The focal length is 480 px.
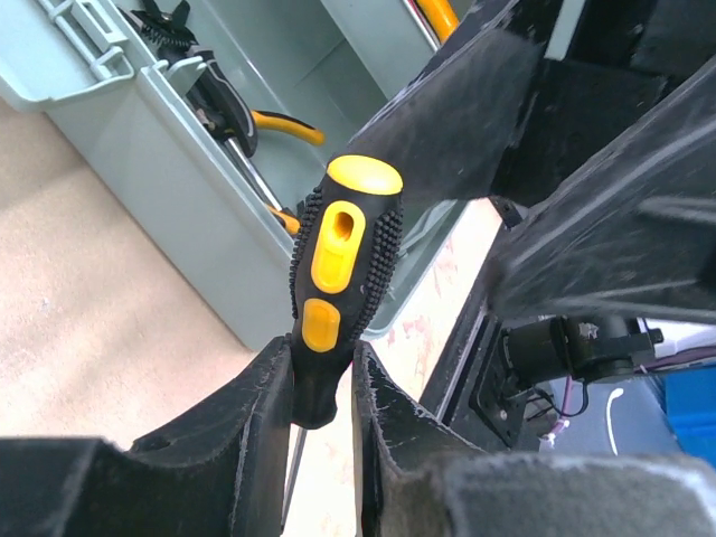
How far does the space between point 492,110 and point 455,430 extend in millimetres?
342

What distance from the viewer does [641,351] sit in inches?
16.22

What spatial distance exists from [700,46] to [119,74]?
0.701 feet

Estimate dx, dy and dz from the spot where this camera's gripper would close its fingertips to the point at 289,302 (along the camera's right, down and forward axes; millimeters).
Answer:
(-25, -8, 103)

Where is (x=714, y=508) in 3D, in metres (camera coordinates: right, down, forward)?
(0.024, 0.016, 0.032)

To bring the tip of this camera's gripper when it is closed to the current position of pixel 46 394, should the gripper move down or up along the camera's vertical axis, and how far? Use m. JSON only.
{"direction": "down", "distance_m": 0.036}

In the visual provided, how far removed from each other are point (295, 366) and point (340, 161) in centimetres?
5.7

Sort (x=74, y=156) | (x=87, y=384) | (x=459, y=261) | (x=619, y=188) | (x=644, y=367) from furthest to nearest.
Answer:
(x=459, y=261), (x=644, y=367), (x=74, y=156), (x=87, y=384), (x=619, y=188)

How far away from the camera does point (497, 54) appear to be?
0.464 ft

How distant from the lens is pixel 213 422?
0.273 ft

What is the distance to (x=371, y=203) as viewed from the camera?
0.107 m

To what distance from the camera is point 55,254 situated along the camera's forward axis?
0.832 ft

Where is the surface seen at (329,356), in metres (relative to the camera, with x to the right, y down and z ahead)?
(-0.008, 0.023, 0.128)

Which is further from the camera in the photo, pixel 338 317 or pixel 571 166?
pixel 571 166

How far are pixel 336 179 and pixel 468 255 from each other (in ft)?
1.582

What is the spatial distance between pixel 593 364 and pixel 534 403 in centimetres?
11.2

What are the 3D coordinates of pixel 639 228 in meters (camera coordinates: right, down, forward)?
(0.057, -0.008, 0.097)

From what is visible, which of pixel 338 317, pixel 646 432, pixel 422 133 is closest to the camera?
pixel 338 317

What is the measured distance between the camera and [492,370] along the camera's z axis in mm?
492

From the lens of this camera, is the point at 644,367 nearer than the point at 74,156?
No

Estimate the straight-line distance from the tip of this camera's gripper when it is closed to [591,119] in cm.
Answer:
11.0

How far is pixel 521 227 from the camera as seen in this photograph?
0.296 ft

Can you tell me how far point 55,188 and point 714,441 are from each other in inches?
38.15

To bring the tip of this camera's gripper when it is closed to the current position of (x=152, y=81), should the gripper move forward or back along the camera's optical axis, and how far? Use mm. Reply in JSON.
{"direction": "forward", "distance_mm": 56}

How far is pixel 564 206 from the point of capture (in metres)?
0.088

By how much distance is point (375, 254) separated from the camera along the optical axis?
0.112m

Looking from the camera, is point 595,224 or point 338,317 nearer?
point 595,224
